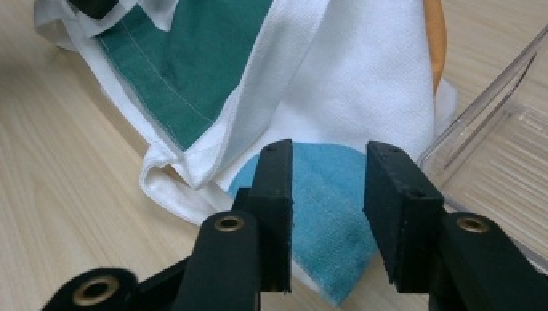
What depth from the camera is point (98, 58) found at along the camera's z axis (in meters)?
0.273

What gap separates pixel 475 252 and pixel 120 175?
21.8cm

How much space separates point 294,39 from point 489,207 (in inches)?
5.62

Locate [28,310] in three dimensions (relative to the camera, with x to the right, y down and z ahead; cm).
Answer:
(-12.4, 7.8, 18.5)

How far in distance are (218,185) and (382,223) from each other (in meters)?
0.120

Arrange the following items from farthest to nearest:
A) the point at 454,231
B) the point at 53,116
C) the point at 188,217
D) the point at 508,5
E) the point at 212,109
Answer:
the point at 508,5 > the point at 53,116 > the point at 212,109 > the point at 188,217 > the point at 454,231

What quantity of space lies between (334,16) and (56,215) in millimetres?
197

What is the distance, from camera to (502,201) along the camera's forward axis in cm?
18.9

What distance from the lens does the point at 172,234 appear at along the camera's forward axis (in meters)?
0.201

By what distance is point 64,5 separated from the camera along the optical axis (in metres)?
0.291

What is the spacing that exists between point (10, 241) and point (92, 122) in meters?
0.093

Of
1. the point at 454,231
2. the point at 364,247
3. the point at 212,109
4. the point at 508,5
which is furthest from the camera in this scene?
the point at 508,5

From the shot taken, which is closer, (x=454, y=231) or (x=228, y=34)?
(x=454, y=231)

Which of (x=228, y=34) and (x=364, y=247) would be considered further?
(x=228, y=34)

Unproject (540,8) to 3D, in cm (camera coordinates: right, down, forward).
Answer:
(24.5, -13.5, 29.8)

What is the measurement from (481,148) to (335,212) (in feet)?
0.408

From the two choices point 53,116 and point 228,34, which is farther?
point 53,116

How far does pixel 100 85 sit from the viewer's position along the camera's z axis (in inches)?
11.44

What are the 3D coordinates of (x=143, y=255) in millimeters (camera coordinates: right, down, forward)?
(-71, 55, 196)

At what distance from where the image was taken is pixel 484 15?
0.299m

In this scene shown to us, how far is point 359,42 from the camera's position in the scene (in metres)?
0.163

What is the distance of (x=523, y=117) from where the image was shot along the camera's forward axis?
0.735ft

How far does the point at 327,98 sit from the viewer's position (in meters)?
0.174
